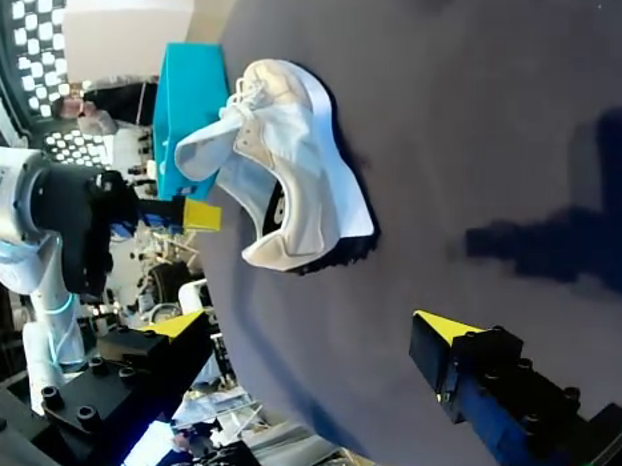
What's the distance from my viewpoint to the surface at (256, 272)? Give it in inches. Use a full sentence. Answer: The camera sees the surface at (256, 272) at a depth of 21.8 in.
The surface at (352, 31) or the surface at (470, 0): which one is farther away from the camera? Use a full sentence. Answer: Ranking the surface at (352, 31) and the surface at (470, 0) by depth, the farther comes out as the surface at (352, 31).
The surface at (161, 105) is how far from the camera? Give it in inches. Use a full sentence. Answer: The range from the camera to the surface at (161, 105) is 28.0 in.
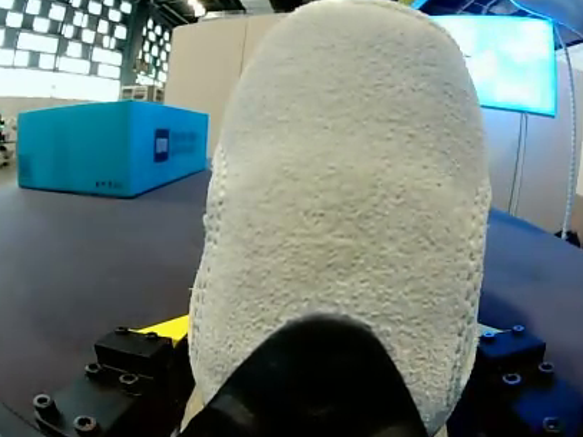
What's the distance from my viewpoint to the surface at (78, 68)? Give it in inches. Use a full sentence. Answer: The camera sees the surface at (78, 68) at a depth of 161.6 in.
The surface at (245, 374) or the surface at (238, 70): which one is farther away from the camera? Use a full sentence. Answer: Ranking the surface at (245, 374) and the surface at (238, 70) by depth, the farther comes out as the surface at (238, 70).
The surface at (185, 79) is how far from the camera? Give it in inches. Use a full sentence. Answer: The range from the camera to the surface at (185, 79) is 95.0 in.
